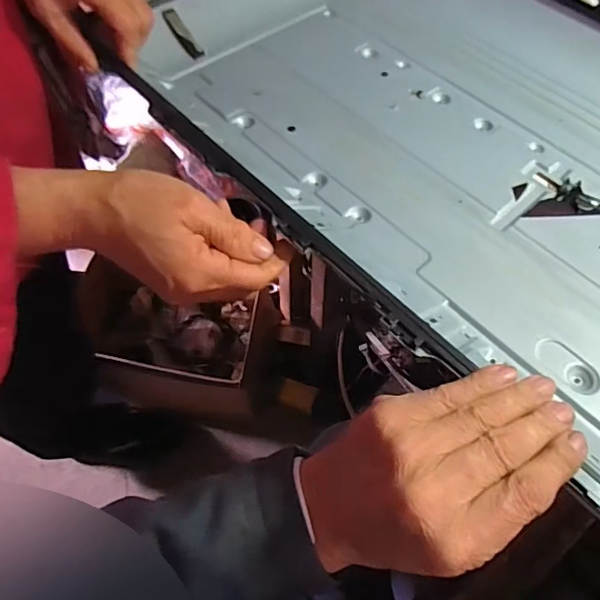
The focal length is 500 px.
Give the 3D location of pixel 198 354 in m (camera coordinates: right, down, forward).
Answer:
(-0.211, 0.113, 1.093)

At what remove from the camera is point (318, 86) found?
46.7 cm

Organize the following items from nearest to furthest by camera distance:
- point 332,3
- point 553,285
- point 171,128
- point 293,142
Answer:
1. point 553,285
2. point 171,128
3. point 293,142
4. point 332,3

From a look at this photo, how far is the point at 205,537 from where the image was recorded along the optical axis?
0.282 meters

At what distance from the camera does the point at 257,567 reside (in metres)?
0.274

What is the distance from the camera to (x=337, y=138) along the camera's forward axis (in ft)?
1.414

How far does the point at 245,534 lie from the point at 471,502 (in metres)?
0.121

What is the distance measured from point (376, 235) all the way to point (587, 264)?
0.157 m

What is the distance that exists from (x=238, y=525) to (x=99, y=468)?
96.8cm

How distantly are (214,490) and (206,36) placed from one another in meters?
0.422

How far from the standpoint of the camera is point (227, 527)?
0.924 ft

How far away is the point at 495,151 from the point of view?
1.366 ft

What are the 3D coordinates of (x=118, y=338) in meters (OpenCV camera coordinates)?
(-0.379, 0.077, 1.107)

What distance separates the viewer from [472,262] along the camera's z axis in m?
0.360

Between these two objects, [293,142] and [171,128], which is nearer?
[171,128]

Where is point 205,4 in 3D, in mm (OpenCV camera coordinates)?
(-96, -301, 500)

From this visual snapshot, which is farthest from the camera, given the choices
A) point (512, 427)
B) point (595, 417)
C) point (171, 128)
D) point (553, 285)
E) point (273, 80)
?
point (273, 80)

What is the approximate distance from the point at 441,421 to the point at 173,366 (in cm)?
89.5

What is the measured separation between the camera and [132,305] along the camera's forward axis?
43.96 inches

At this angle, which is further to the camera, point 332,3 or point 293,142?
point 332,3

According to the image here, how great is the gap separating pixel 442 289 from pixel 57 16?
0.370 meters

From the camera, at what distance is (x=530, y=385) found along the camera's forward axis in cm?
26.9

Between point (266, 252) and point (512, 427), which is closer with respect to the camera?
point (512, 427)
